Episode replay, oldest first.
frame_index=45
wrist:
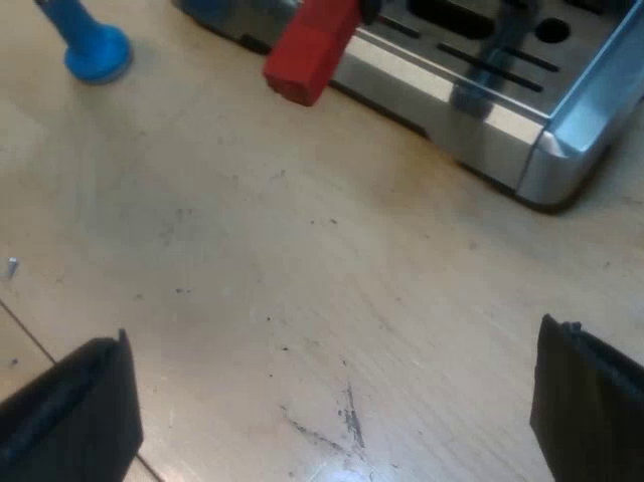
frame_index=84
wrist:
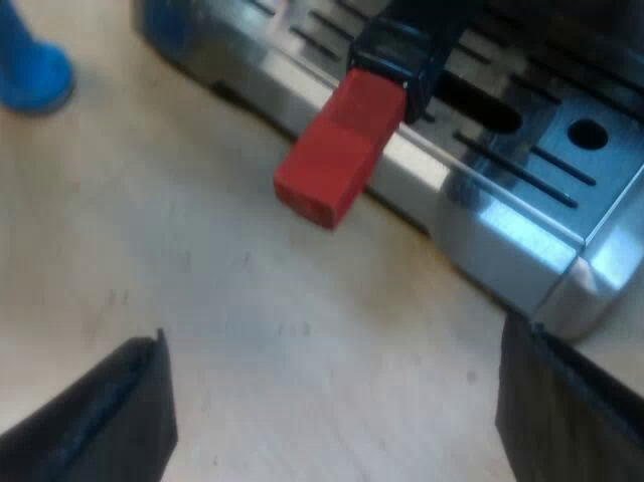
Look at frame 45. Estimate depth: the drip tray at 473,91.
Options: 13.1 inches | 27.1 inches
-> 13.1 inches
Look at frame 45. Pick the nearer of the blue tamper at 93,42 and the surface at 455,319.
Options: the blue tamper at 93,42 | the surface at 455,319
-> the surface at 455,319
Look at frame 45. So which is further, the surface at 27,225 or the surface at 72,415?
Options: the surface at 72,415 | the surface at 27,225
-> the surface at 27,225
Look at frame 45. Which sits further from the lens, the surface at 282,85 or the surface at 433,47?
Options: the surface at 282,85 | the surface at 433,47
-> the surface at 433,47
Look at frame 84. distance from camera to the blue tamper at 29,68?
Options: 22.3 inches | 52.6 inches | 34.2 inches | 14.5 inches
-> 14.5 inches
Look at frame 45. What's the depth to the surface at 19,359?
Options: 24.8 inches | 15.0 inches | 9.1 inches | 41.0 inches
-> 15.0 inches
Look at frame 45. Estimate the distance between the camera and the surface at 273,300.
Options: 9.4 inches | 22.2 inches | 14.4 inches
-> 14.4 inches
